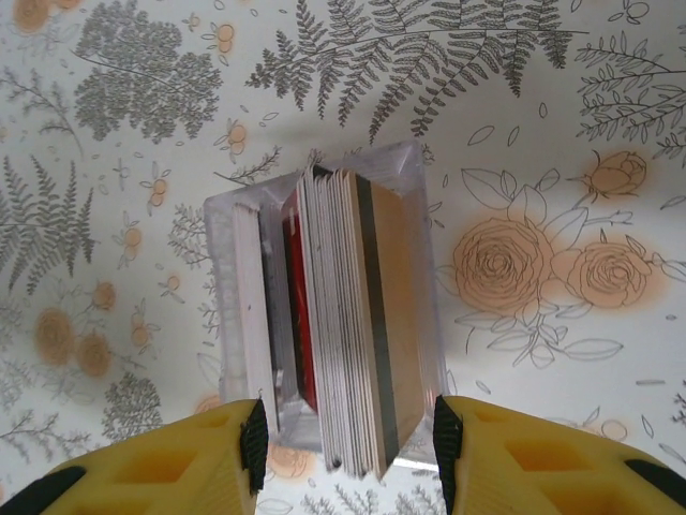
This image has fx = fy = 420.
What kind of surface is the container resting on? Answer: It rests on a pale surface printed with ferns, leaves and orange-tinted flowers.
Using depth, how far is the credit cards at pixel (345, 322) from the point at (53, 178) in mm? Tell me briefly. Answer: About 275 mm, straight-line.
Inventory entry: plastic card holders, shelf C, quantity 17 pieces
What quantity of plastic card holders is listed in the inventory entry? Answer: 17 pieces
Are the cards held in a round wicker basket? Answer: No, a clear rectangular plastic container.
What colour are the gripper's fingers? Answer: The gripper's fingers are yellow with black tips.
